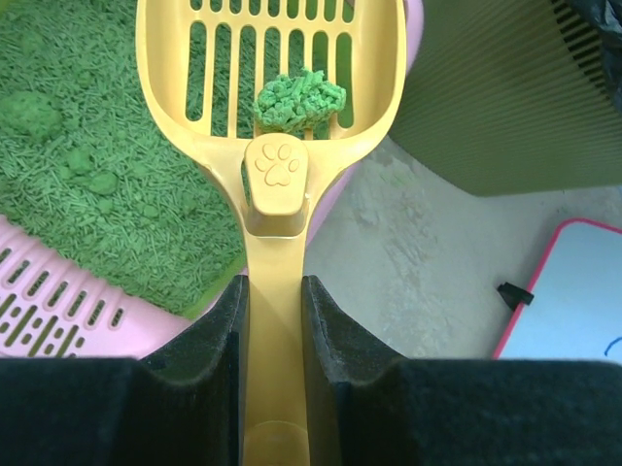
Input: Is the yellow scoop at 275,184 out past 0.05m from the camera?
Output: yes
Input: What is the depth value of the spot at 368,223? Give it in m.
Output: Depth: 0.423m.
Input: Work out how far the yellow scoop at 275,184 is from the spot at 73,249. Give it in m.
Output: My estimate is 0.237m.
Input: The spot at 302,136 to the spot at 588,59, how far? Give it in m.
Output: Roughly 0.171m in a straight line.
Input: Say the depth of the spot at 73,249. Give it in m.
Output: Roughly 0.296m from the viewpoint.
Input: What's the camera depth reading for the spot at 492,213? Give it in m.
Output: I'd estimate 0.490m.
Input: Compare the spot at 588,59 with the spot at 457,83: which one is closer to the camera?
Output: Going with the spot at 588,59.
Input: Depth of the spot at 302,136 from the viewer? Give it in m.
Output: The depth is 0.183m.
